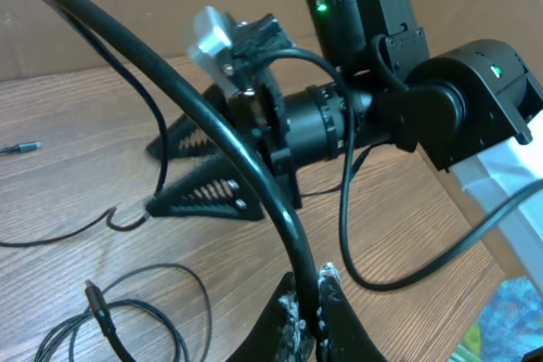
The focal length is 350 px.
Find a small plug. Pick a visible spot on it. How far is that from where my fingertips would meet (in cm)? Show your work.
Where the fingertips would meet: at (312, 292), depth ≈ 9.5 cm
Small plug: at (93, 293), depth ≈ 47.2 cm
Forward = object depth - fingertip depth = 47.2 - 9.5 = 37.7 cm
Right of the fingertips ≈ -29.9 cm
Down from the fingertips ≈ 13.7 cm
Distance = √(forward² + right² + down²) = √(37.7² + (-29.9)² + 13.7²) = 50.0 cm
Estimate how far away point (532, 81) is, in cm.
23.1
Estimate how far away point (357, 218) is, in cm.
75.0
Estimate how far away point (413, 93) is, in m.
0.218
